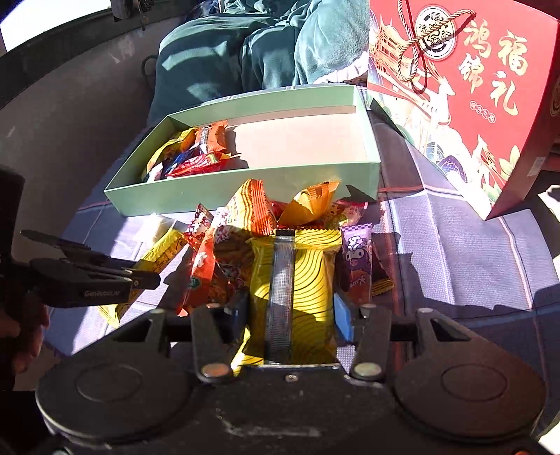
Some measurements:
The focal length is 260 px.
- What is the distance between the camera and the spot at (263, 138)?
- Looks like 16.7in.
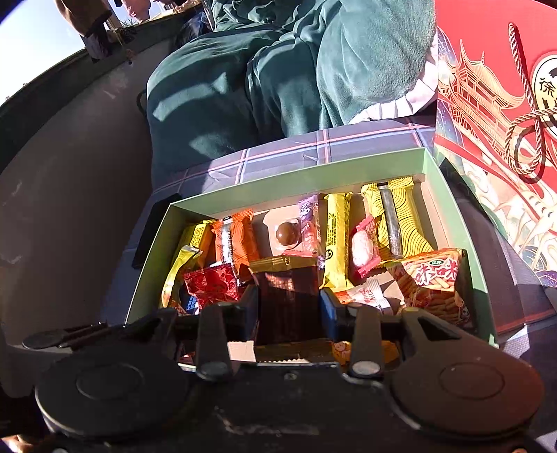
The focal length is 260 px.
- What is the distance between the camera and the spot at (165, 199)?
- Looks like 19.6in.
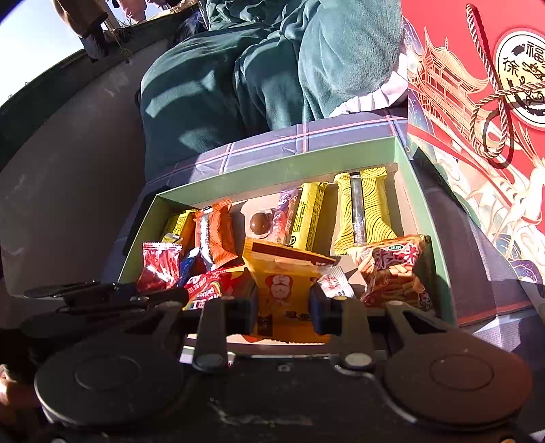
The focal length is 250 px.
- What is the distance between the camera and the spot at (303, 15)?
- Looks like 18.1in.
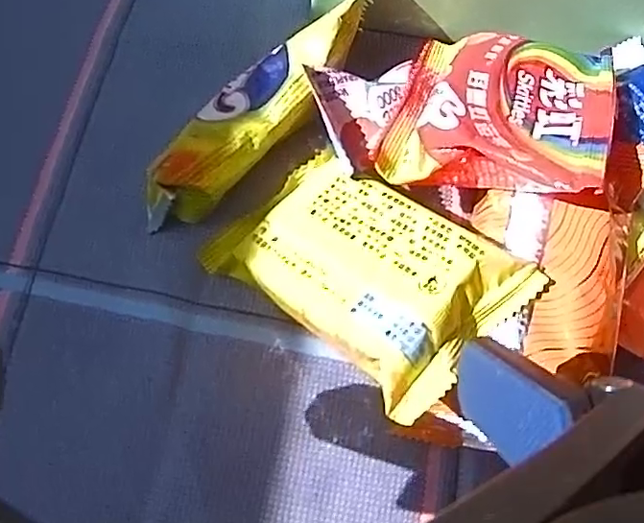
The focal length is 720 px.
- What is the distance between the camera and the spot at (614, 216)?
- Looks like 8.7in.
